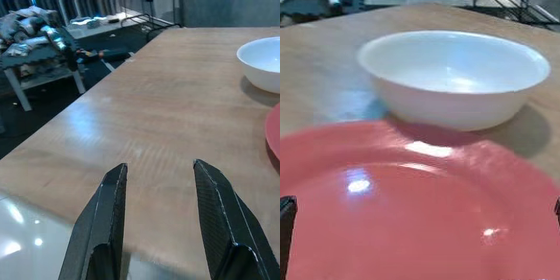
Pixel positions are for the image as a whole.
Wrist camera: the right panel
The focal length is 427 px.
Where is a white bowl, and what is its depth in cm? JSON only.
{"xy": [453, 76], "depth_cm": 41.2}
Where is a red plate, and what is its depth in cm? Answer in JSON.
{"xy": [391, 255], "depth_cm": 21.1}
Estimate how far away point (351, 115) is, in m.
0.359
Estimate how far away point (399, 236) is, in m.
0.222
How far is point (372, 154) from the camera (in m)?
0.277
